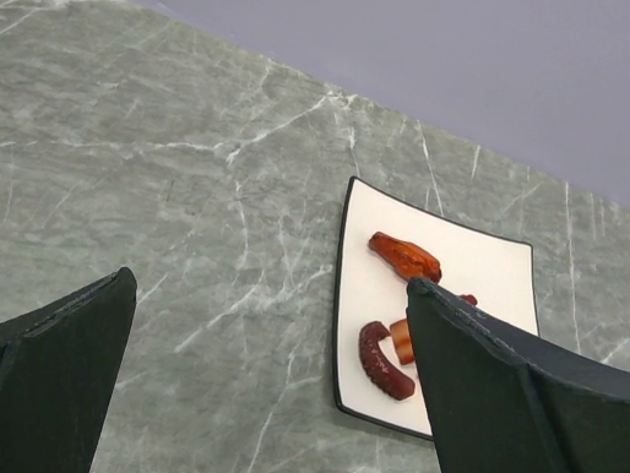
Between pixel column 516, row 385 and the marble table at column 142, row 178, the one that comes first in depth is pixel column 516, row 385.
